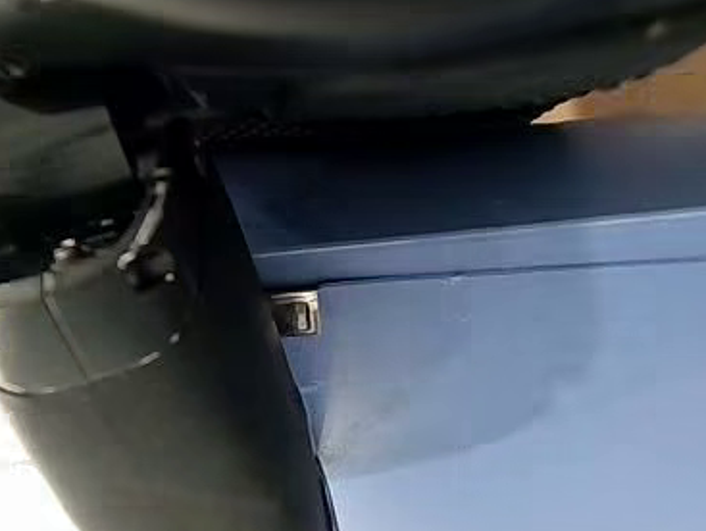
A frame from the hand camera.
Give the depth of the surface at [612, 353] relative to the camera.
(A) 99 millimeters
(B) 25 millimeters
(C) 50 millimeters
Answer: A
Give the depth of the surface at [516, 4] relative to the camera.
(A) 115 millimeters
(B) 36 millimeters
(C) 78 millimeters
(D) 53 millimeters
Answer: D
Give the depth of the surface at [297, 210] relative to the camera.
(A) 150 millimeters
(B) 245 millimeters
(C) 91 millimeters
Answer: C
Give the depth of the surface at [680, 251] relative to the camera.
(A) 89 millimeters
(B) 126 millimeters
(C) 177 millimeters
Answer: A
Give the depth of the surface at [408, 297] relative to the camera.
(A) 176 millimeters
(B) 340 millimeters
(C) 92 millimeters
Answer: C
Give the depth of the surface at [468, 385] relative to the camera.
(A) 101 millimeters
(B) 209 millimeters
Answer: A
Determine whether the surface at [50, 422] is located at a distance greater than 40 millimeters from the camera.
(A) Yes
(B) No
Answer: A
